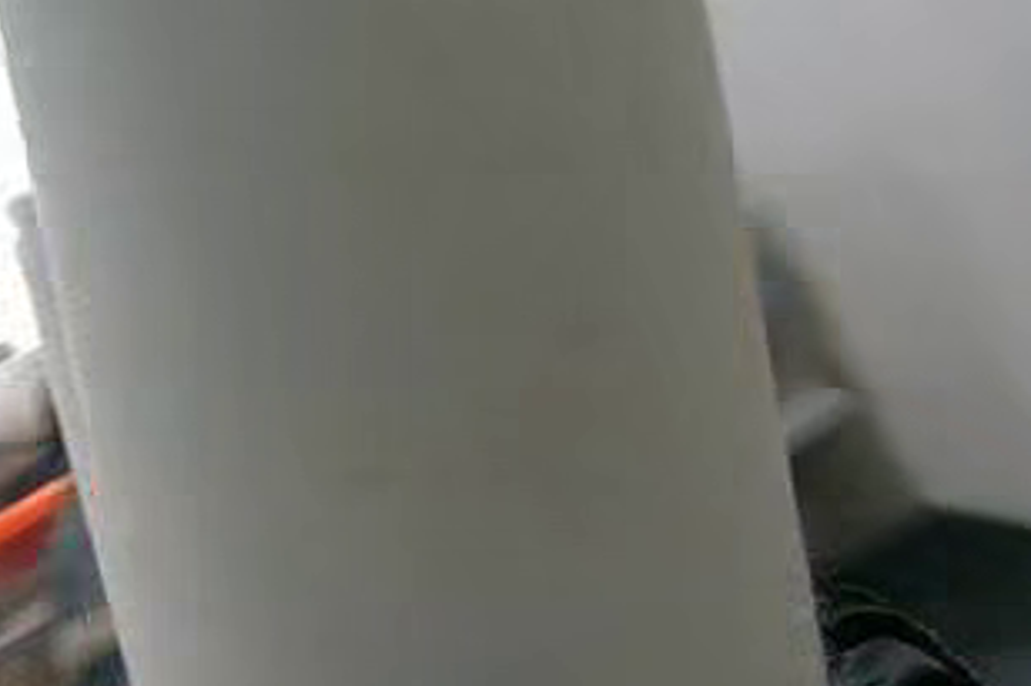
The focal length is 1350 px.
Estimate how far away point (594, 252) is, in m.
0.06
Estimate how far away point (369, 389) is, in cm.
5.5
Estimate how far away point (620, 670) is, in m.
0.06
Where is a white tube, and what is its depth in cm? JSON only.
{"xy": [363, 65], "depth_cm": 5.4}
